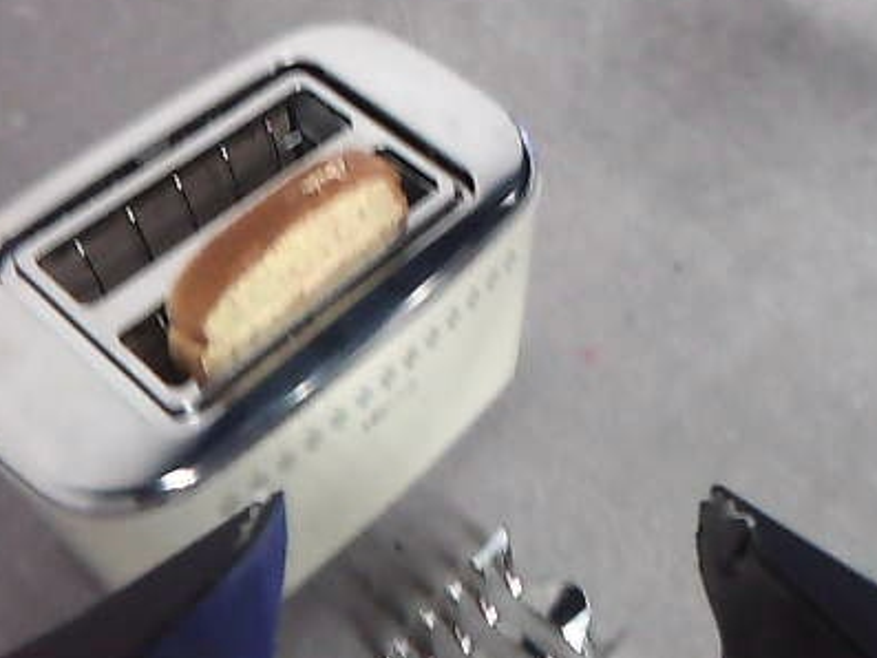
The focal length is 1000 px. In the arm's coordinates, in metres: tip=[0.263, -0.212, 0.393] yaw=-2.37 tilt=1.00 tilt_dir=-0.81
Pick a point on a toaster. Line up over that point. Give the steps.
Toaster: pixel (416, 389)
Spot straight below the gripper: below the picture
Offset right in the picture ≈ -0.033 m
Offset up in the picture ≈ 0.184 m
Picture right, in the arm's axes = (cos(yaw), sin(yaw)) = (cos(-2.37), sin(-2.37)) = (-0.717, -0.697)
Picture up, in the arm's axes = (-sin(yaw), cos(yaw)) = (0.697, -0.717)
Move = offset right × picture right + offset up × picture up = -0.033 × (-0.717, -0.697) + 0.184 × (0.697, -0.717) = (0.152, -0.109) m
Target = tip + move = (0.263, -0.212) + (0.152, -0.109) = (0.415, -0.321) m
Length of the move = √(0.152² + (-0.109)²) = 0.187 m
Lined up before the move (within 0.02 m)? 0.187 ≥ 0.02, so no
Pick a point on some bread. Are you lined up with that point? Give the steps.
Bread: pixel (286, 259)
Spot straight below the gripper: below the picture
Offset right in the picture ≈ -0.074 m
Offset up in the picture ≈ 0.175 m
Picture right, in the arm's axes = (cos(yaw), sin(yaw)) = (cos(-2.37), sin(-2.37)) = (-0.717, -0.697)
Picture up, in the arm's axes = (-sin(yaw), cos(yaw)) = (0.697, -0.717)
Move = offset right × picture right + offset up × picture up = -0.074 × (-0.717, -0.697) + 0.175 × (0.697, -0.717) = (0.175, -0.074) m
Target = tip + move = (0.263, -0.212) + (0.175, -0.074) = (0.438, -0.286) m
Length of the move = √(0.175² + (-0.074)²) = 0.190 m
Lined up (within 0.02 m)? 0.190 ≥ 0.02, so no
